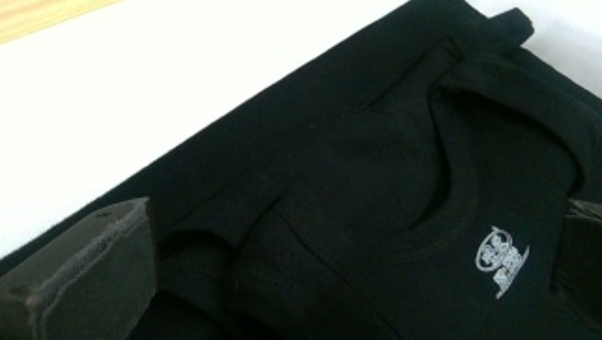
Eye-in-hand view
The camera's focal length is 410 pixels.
which one is more distant pixel <516, 88> or pixel <60, 163>
pixel <516, 88>
I'm wondering how far the logo at <507, 258> is from pixel <423, 94>. Write numbers in words.
ten centimetres
Please identify which of pixel <30, 167> and pixel <294, 131> is nearest the camera.
pixel <30, 167>
Please tell me whether the logo at <507, 258> or pixel <423, 94> is farther from the camera.
pixel <423, 94>
How much depth separates pixel <73, 174> from pixel <513, 83>? Write numbers in words.
four centimetres
Tell me how far it is between pixel <30, 167> and pixel <294, 131>. Write numbers in words.
twelve centimetres
How distant is pixel <516, 88> from pixel <73, 174>? Write numbers in words.
twenty-two centimetres
